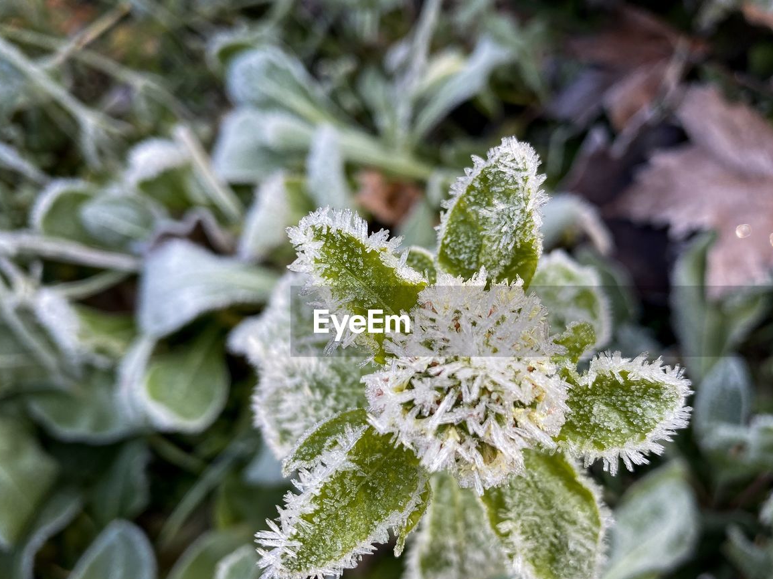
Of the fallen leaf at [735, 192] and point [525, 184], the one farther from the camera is the fallen leaf at [735, 192].
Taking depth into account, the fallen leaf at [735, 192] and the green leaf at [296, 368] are 134 mm apart.
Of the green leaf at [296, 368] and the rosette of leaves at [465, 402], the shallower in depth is the rosette of leaves.
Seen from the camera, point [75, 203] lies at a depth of 247 mm.
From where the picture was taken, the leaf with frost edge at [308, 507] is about 126 mm away.
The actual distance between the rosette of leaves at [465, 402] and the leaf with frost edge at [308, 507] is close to 24 mm.
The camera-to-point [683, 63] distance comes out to 262 mm.
